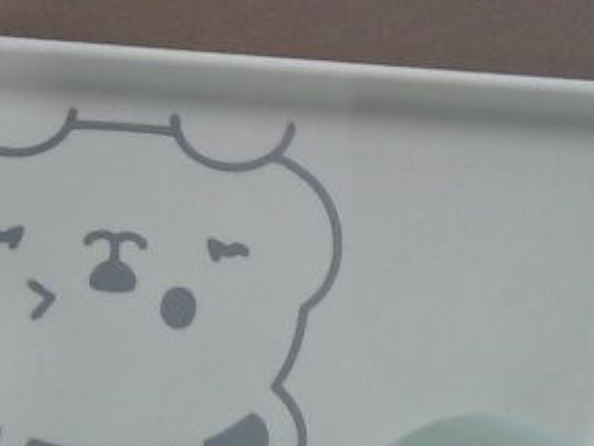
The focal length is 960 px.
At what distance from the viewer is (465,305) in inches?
8.87

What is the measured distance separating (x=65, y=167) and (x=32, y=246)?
20 millimetres

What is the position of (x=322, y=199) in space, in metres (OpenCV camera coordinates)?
(0.006, -0.006, 0.221)

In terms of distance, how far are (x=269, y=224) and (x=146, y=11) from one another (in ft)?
0.18

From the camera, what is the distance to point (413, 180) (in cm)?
22.2

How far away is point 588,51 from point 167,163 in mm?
100

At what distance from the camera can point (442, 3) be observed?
220 mm

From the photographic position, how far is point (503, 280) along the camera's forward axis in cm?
22.5

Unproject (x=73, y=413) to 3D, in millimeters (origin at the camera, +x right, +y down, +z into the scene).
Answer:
(-51, 44, 222)

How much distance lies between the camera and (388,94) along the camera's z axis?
0.712ft

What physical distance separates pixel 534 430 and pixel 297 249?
2.75 inches

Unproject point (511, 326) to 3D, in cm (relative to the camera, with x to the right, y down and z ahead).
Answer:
(5.0, 2.4, 22.7)

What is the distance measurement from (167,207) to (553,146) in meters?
0.09

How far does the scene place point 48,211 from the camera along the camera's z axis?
0.22m

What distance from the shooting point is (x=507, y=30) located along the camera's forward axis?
221mm

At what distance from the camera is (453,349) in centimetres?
22.6

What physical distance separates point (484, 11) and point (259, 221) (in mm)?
71

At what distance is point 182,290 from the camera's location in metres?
0.22
